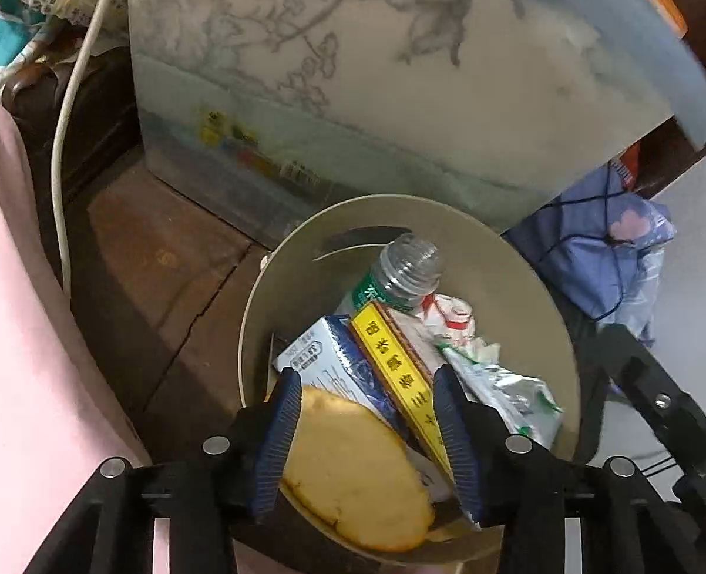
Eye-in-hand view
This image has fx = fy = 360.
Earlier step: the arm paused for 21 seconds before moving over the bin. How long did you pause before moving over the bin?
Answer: 21 seconds
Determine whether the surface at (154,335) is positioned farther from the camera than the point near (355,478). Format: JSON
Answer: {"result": true}
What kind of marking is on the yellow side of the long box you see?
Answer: Black Chinese characters
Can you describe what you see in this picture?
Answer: My black gripper is above a round beige bin holding a clear plastic bottle, boxes, wrappers and a flat yellowish-brown item, with a large storage box beside it.
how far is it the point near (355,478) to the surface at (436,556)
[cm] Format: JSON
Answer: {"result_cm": 5.5}
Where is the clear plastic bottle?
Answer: It is inside the round bin, next to the boxes.
